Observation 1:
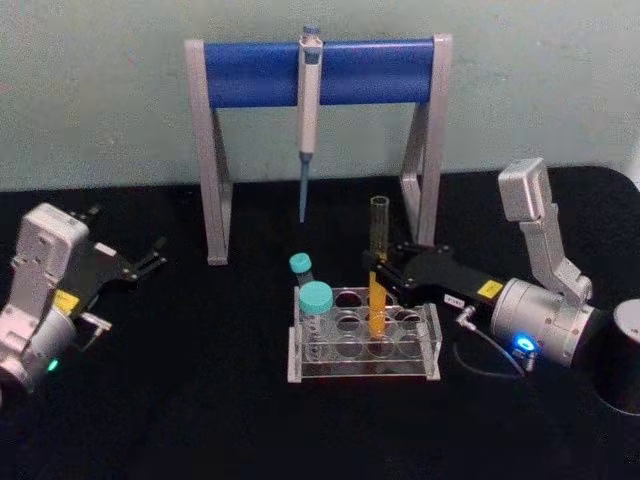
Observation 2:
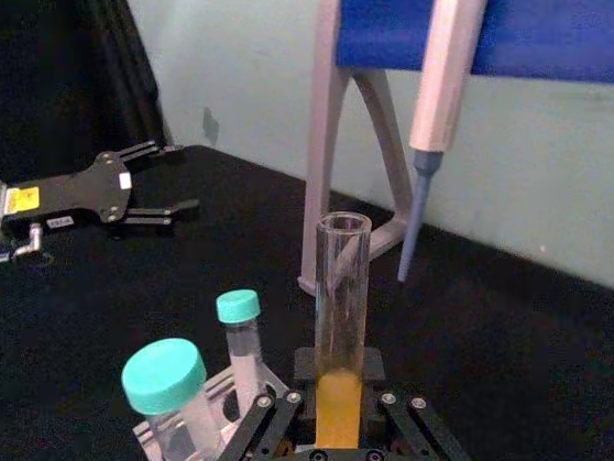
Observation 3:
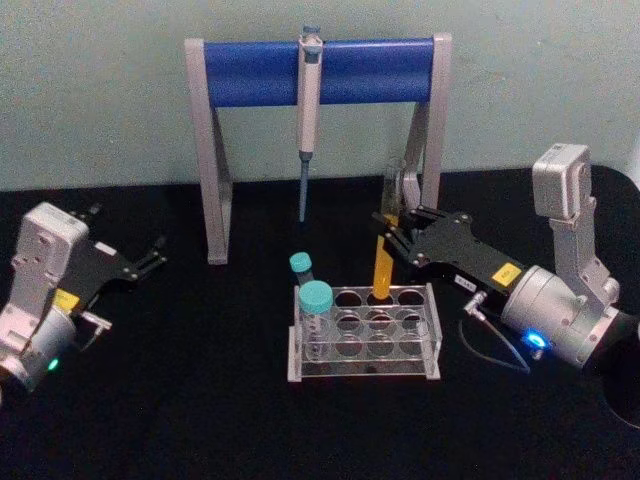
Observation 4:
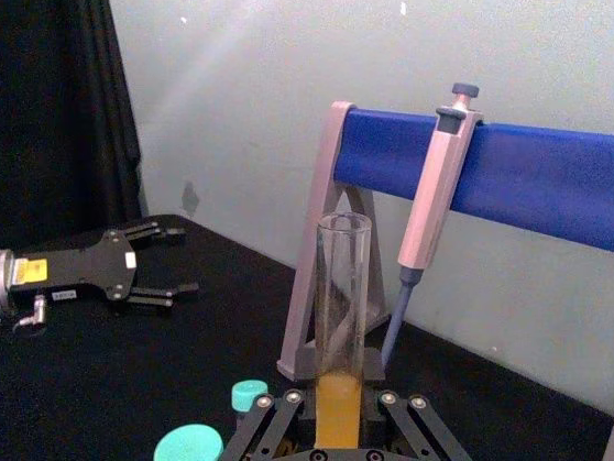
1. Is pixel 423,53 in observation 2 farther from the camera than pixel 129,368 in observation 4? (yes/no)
No.
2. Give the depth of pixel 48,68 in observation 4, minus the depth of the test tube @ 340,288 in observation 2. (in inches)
28.4in.
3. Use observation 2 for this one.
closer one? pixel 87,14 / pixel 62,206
Pixel 62,206.
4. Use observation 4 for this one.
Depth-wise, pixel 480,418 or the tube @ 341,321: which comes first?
The tube @ 341,321.
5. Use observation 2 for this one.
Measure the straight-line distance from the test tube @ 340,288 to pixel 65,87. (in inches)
Approx. 36.6in.
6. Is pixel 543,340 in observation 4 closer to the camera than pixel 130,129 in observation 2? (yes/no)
Yes.
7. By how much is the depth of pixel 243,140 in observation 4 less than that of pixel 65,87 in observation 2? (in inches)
6.4in.
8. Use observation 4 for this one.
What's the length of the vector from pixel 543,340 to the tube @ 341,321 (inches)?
Approx. 15.3in.
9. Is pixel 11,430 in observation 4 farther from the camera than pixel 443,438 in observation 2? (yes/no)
Yes.
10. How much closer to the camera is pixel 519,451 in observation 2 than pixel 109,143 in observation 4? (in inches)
26.5in.
